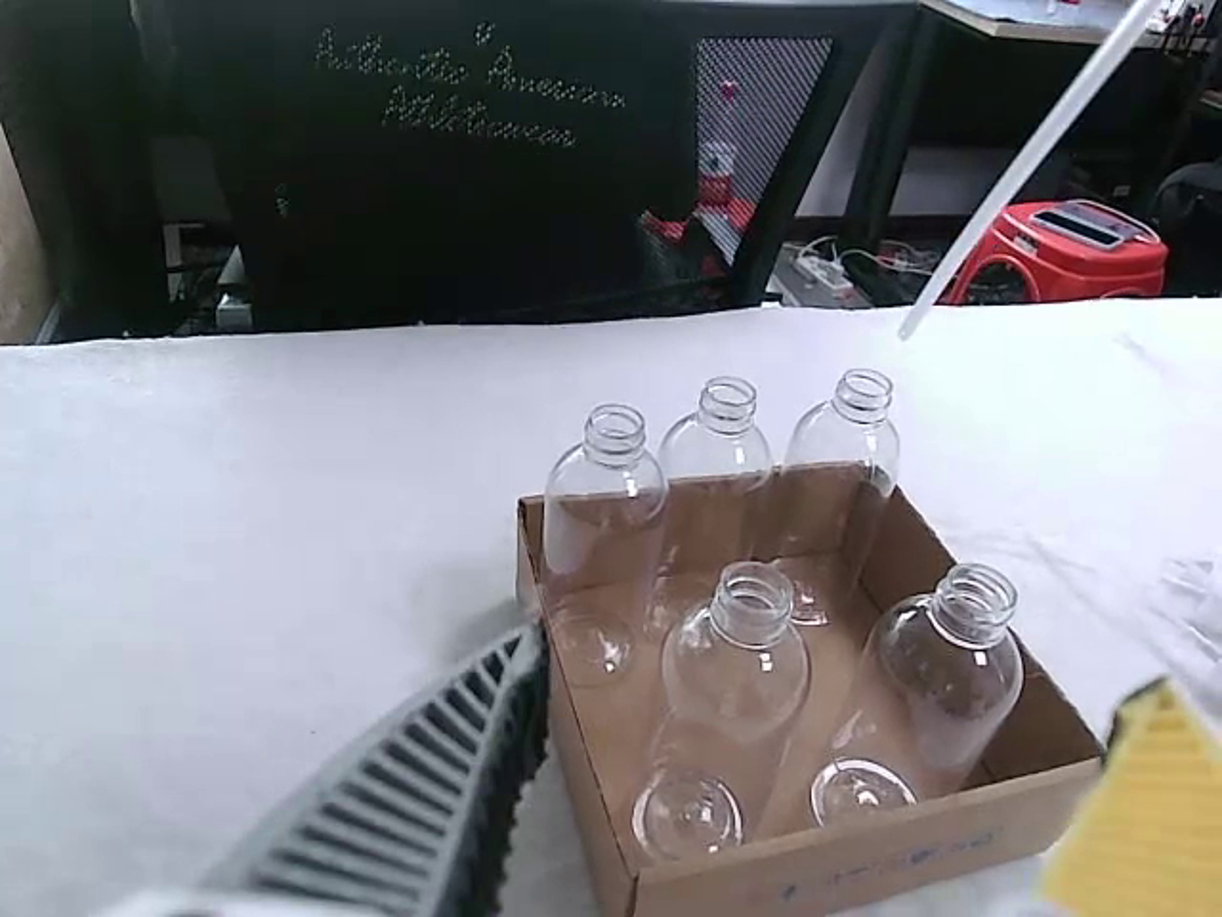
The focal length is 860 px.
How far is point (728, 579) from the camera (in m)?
0.23
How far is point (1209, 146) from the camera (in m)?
2.03
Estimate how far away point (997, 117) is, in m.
2.34
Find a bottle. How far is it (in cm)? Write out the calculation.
Pixel: (936, 688)
Edge pixels: (853, 675), (993, 731)
Span in pixels = sqrt((993 - 853)**2 + (731 - 675)**2) = 151 px
Real span ~ 4.2 cm
Depth = focal length * real span / span in pixels = 860 * 4.2 / 151 = 23.9 cm
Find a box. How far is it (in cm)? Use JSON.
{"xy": [799, 868], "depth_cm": 23.6}
